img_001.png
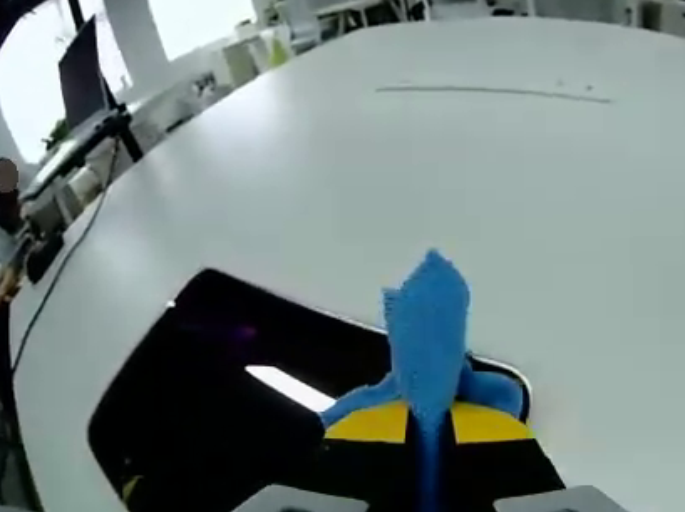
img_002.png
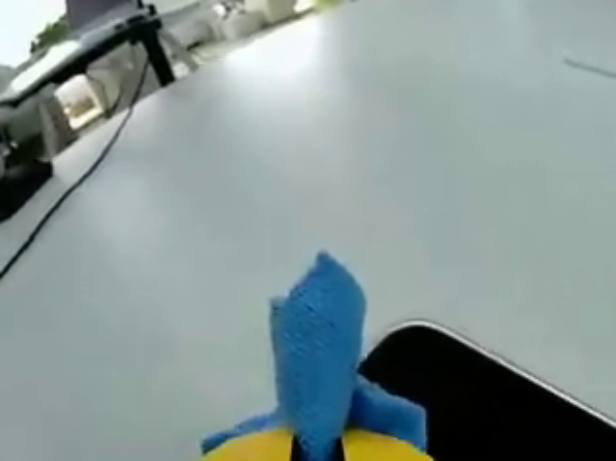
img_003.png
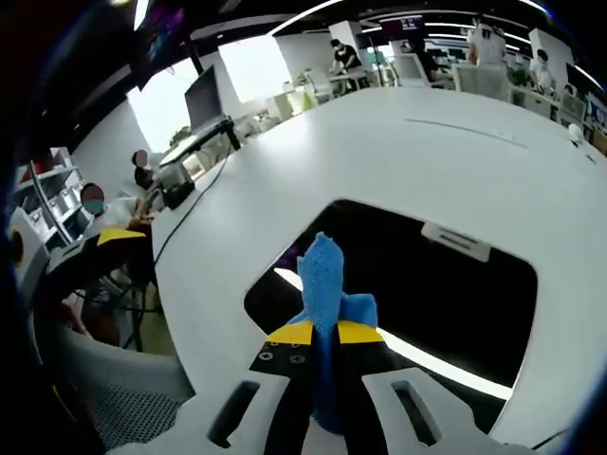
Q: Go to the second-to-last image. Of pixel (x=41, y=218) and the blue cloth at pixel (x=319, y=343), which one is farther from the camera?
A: pixel (x=41, y=218)
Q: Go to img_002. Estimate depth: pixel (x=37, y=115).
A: roughly 163.9 centimetres
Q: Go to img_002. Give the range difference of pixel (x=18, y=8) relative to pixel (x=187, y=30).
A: roughly -124.9 centimetres
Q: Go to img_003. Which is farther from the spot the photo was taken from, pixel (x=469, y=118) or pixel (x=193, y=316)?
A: pixel (x=469, y=118)
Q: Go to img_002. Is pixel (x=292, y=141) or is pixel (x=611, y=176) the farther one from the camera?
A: pixel (x=292, y=141)
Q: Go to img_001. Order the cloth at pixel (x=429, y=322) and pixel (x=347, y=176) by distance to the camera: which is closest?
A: the cloth at pixel (x=429, y=322)
